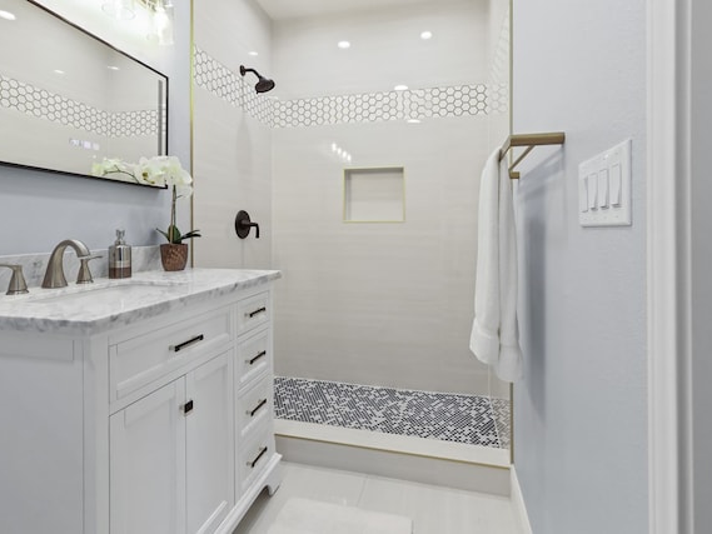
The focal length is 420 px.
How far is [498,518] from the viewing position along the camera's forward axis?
1.69 m

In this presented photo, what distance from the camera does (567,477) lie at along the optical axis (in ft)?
3.25

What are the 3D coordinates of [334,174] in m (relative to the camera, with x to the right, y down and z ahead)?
(-0.14, -0.63, 2.81)

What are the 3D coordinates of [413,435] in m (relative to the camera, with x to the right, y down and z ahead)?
(0.29, 0.85, 2.10)

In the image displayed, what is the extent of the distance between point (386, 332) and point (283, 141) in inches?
58.8

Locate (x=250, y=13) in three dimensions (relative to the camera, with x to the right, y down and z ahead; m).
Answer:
(-0.66, -1.59, 2.60)

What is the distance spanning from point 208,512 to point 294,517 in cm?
45

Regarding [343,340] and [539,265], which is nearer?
[539,265]

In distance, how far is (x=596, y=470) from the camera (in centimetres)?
79

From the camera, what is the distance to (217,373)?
135cm

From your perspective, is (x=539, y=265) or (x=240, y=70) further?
(x=240, y=70)

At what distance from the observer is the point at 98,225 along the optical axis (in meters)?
1.53

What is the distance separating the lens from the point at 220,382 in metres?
1.37

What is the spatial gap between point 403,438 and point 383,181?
1.60m

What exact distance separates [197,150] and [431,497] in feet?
6.45

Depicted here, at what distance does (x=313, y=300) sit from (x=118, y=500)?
1994 millimetres

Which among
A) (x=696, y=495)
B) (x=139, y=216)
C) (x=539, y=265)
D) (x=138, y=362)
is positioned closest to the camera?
(x=696, y=495)

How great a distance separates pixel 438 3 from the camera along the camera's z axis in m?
2.60

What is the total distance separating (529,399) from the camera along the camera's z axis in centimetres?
140

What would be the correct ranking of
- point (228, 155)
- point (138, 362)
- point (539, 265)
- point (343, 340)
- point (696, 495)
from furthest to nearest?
point (343, 340) → point (228, 155) → point (539, 265) → point (138, 362) → point (696, 495)

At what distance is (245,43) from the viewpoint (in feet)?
8.36

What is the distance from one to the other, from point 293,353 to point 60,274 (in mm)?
1818

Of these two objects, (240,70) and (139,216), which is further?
(240,70)
